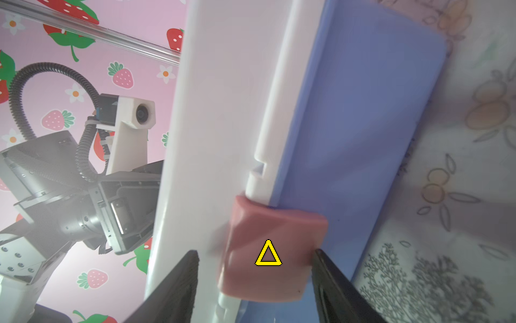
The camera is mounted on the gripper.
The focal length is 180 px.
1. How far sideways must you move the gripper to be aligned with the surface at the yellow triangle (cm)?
Right by 0.7 centimetres
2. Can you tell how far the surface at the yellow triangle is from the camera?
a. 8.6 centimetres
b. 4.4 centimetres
a. 8.6 centimetres
